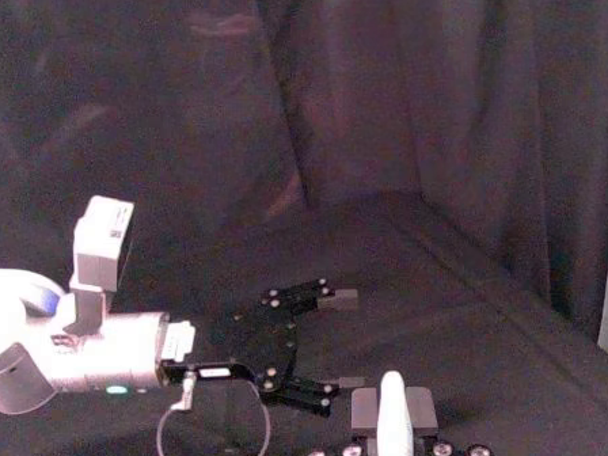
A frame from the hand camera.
<question>Please tell me the depth of the surface at (398, 239) as seen from the camera. (Unit: inches) Digits only.</question>
<answer>29.5</answer>
<question>Hey, which is nearer the camera, the surface at (384, 304) or the surface at (22, 395)?</question>
<answer>surface at (22, 395)</answer>
<question>From the viewpoint of this shot, is the surface at (201, 356) under 32 inches away? Answer yes or no.</question>
<answer>yes</answer>
<question>What's the camera's distance to the surface at (599, 48)? (Unit: inches) Digits only.</question>
<answer>27.3</answer>
<question>Looking at this photo, would you say the surface at (561, 31) is nearer to the camera than the surface at (300, 206)? Answer yes or no.</question>
<answer>yes</answer>
<question>dist the surface at (384, 304) to the surface at (599, 48)? (Unit: inches) Digits only.</question>
<answer>18.4</answer>
